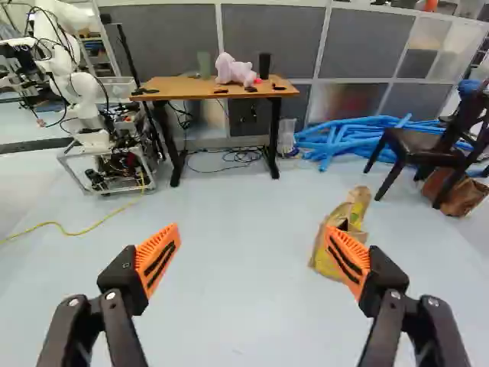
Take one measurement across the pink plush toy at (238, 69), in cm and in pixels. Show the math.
Real size: about 27.1 cm
Endpoints: (215, 67), (254, 71)
Apparent size = sqrt((254 - 215)^2 + (71 - 67)^2) = 39 px
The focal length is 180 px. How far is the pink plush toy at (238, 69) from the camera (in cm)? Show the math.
Depth = focal length * real size / apparent size = 180 * 27.1 / 39 = 125.1 cm
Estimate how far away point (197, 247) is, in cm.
112.1
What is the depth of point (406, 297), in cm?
10.6
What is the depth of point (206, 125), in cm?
190.1
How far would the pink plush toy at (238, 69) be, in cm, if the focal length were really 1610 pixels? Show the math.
Depth = focal length * real size / apparent size = 1610 * 27.1 / 39 = 1118.7 cm
